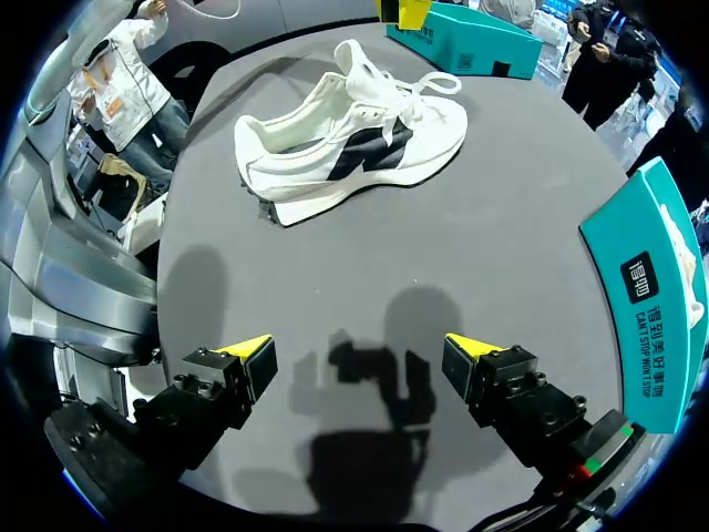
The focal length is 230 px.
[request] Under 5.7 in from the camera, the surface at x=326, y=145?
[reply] No.
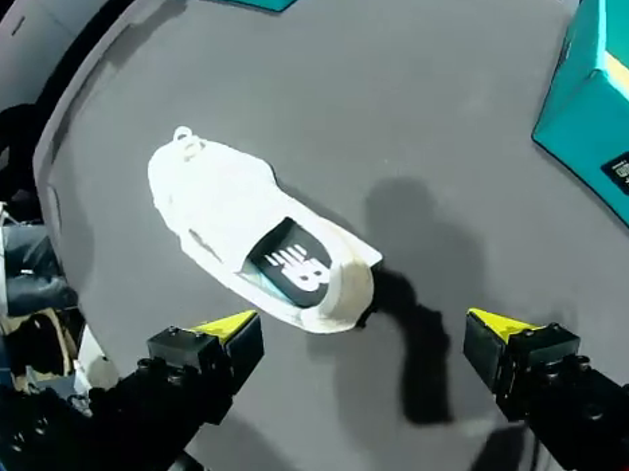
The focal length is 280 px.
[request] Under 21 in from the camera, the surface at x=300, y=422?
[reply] Yes.
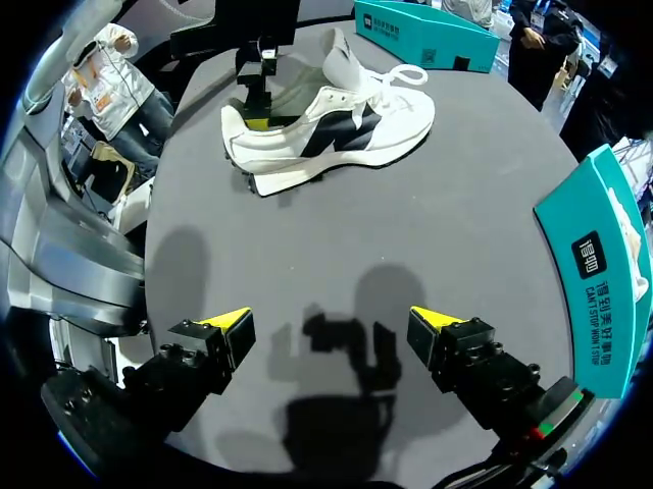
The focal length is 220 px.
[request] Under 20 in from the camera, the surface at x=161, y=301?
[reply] Yes.
